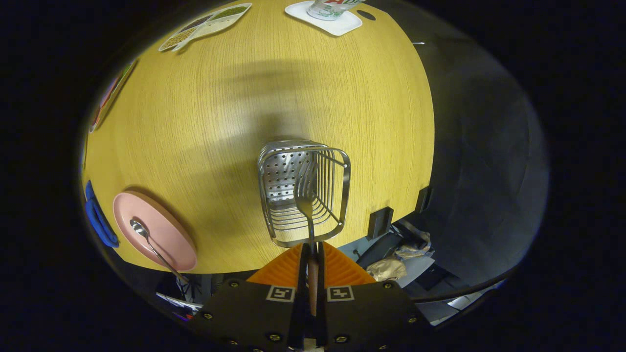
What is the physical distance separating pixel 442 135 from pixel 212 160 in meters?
0.562

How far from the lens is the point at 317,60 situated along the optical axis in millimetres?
182

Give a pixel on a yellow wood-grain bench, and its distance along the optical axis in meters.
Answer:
[293,98], 0.197 meters

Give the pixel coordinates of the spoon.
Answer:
(145, 233)

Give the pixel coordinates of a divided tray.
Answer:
[205,25]

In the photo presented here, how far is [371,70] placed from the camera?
0.216 metres

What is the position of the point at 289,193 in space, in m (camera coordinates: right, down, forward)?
(-0.042, 0.028, 0.233)

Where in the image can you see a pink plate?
(168, 234)

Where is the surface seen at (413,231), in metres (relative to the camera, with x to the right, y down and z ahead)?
(0.759, 0.486, 1.000)

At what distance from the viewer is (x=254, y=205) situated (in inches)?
8.93

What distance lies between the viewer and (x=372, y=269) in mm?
985

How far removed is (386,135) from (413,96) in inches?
6.15

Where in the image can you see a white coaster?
(337, 22)

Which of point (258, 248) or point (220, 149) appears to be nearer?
point (220, 149)

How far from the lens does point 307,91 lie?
199mm

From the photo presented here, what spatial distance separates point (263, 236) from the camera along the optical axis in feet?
0.816

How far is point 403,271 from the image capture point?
34.58 inches

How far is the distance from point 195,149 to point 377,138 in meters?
0.302

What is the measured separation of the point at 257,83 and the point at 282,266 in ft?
0.804

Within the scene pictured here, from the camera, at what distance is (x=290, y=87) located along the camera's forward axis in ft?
0.621

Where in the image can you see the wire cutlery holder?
(281, 176)

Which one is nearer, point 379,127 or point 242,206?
point 242,206

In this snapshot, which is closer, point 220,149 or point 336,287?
point 336,287
